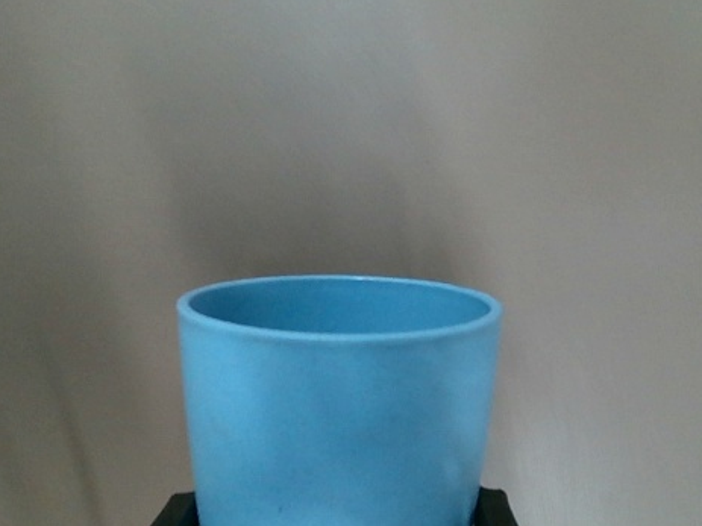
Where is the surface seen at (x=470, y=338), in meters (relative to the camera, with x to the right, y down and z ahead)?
(0.029, 0.018, 0.139)

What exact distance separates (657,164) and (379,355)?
0.19 meters

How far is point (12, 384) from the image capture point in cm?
27.2

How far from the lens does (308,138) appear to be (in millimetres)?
271

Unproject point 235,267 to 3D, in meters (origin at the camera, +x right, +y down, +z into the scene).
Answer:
(-0.051, 0.002, 0.266)

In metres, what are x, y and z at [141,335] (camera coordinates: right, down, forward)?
(-0.094, 0.033, 0.267)

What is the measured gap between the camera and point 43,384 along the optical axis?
0.27 m

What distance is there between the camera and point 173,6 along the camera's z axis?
0.29 m

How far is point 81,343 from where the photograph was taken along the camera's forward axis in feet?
0.89

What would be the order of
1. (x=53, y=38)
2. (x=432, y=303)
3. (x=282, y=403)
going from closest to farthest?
1. (x=282, y=403)
2. (x=432, y=303)
3. (x=53, y=38)

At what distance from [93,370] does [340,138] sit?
15.3 cm

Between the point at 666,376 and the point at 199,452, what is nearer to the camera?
the point at 199,452

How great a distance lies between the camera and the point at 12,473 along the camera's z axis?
0.27m

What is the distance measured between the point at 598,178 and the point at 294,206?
13.3 cm

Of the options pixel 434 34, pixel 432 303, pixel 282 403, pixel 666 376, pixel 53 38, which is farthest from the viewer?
pixel 53 38

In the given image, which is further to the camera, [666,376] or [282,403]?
[666,376]

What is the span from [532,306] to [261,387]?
0.16 m

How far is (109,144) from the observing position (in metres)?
0.28

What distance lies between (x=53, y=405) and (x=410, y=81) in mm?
218

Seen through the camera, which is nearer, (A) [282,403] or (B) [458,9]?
(A) [282,403]

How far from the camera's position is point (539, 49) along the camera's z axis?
0.26m

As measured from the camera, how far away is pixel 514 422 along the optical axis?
0.789ft

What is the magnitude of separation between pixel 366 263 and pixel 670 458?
0.15 meters
